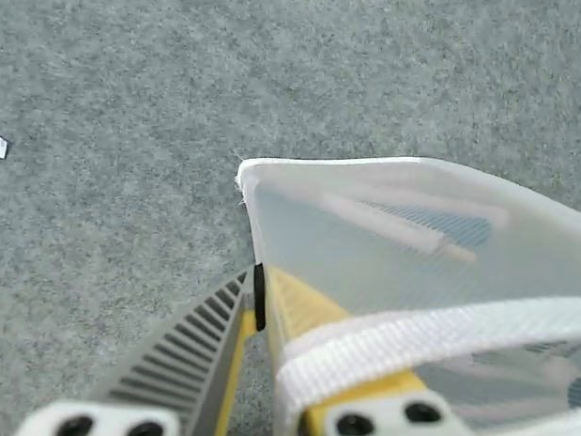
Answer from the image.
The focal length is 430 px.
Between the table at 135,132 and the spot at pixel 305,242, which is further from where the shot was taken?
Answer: the table at 135,132
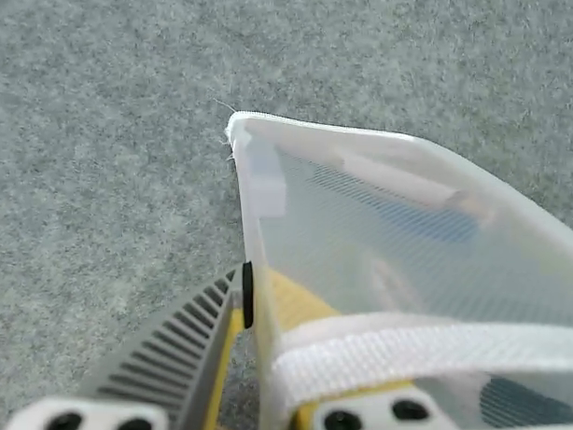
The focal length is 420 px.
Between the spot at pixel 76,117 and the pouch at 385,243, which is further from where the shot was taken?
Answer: the spot at pixel 76,117
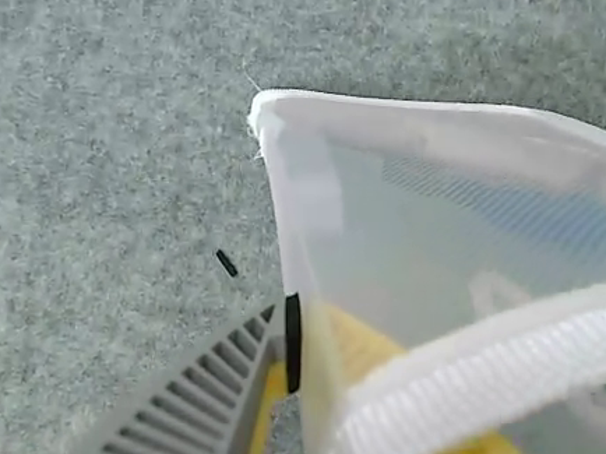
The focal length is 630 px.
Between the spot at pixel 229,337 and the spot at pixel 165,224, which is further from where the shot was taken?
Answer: the spot at pixel 165,224
